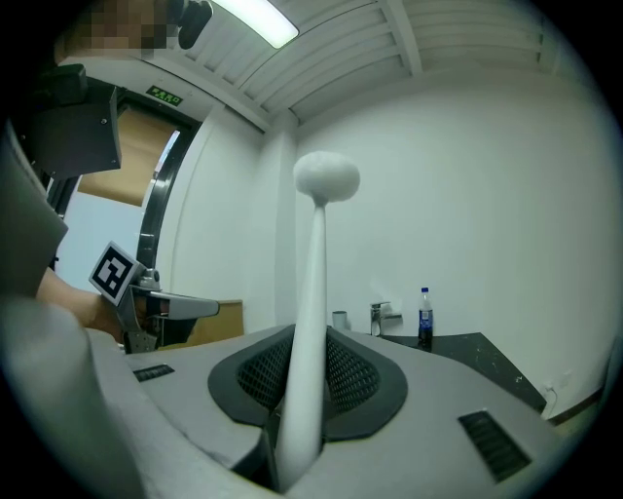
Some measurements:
Which is nearest the camera out of the small blue bottle and the point at <255, 306>? Answer: the small blue bottle
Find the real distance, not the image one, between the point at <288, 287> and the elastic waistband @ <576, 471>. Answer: not in frame
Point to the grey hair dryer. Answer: not in view
